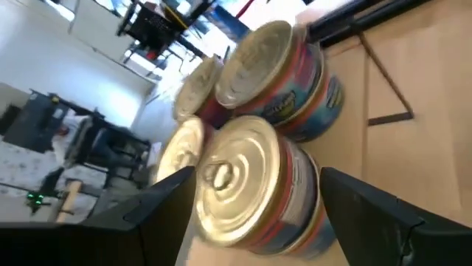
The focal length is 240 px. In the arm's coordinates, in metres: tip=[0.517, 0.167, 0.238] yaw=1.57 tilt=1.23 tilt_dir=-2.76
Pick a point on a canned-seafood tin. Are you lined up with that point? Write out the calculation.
Canned-seafood tin: pixel (256, 198)
Where the gripper would land, going straight down: (429, 265)
Error right in the picture ≈ -0.024 m
Error up in the picture ≈ 0.005 m
Picture right, in the arm's axes = (cos(yaw), sin(yaw)) = (cos(1.57), sin(1.57)) = (0.001, 1.000)
Picture up, in the arm's axes = (-sin(yaw), cos(yaw)) = (-1.000, 0.001)
Move = error right × picture right + error up × picture up = -0.024 × (0.001, 1.000) + 0.005 × (-1.000, 0.001) = (-0.005, -0.024) m
Goal = tip + move = (0.517, 0.167) + (-0.005, -0.024) = (0.512, 0.143) m
Length of the move = √((-0.005)² + (-0.024)²) = 0.025 m
Lined up (within 0.02 m)? 0.025 ≥ 0.02, so no
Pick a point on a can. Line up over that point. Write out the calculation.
Can: pixel (271, 73)
Where the gripper would land, going straight down: (429, 265)
Error right in the picture ≈ 0.006 m (measured in the arm's xy plane; from this camera angle, the point appears left of the landing spot)
Error up in the picture ≈ 0.087 m
Picture right, in the arm's axes = (cos(yaw), sin(yaw)) = (cos(1.57), sin(1.57)) = (0.001, 1.000)
Picture up, in the arm's axes = (-sin(yaw), cos(yaw)) = (-1.000, 0.001)
Move = error right × picture right + error up × picture up = 0.006 × (0.001, 1.000) + 0.087 × (-1.000, 0.001) = (-0.087, 0.006) m
Goal = tip + move = (0.517, 0.167) + (-0.087, 0.006) = (0.430, 0.173) m
Length of the move = √((-0.087)² + 0.006²) = 0.087 m
Lined up before the move (within 0.02 m)? 0.087 ≥ 0.02, so no
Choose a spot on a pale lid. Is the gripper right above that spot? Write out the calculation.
Pale lid: pixel (238, 168)
Where the gripper would land, going straight down: (429, 265)
Error right in the picture ≈ -0.035 m
Error up in the picture ≈ 0.030 m
Picture right, in the arm's axes = (cos(yaw), sin(yaw)) = (cos(1.57), sin(1.57)) = (0.001, 1.000)
Picture up, in the arm's axes = (-sin(yaw), cos(yaw)) = (-1.000, 0.001)
Move = error right × picture right + error up × picture up = -0.035 × (0.001, 1.000) + 0.030 × (-1.000, 0.001) = (-0.030, -0.035) m
Goal = tip + move = (0.517, 0.167) + (-0.030, -0.035) = (0.487, 0.132) m
Length of the move = √((-0.030)² + (-0.035)²) = 0.046 m
Lined up (within 0.02 m)? 0.046 ≥ 0.02, so no
